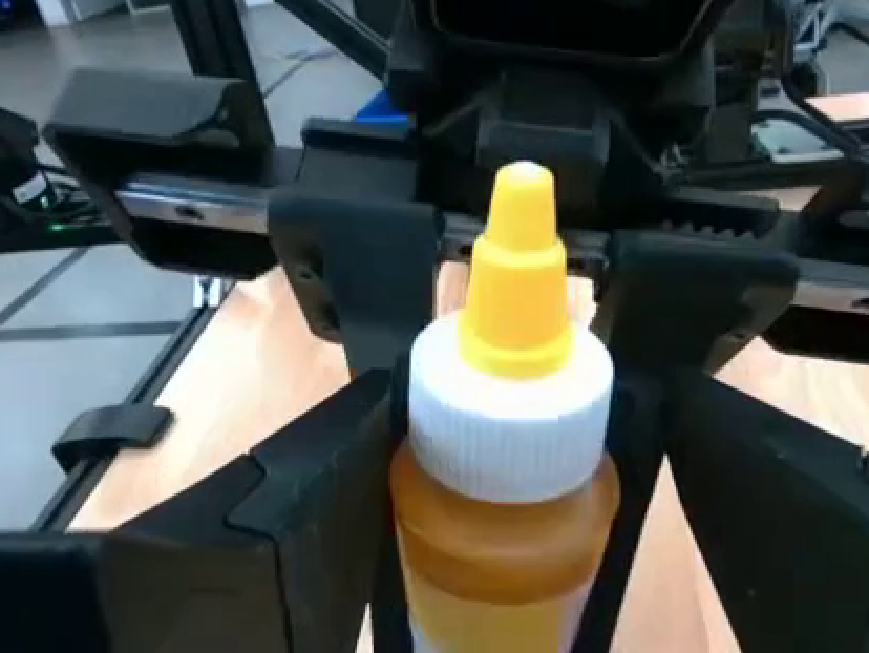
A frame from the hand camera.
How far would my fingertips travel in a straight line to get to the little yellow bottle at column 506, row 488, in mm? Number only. 22
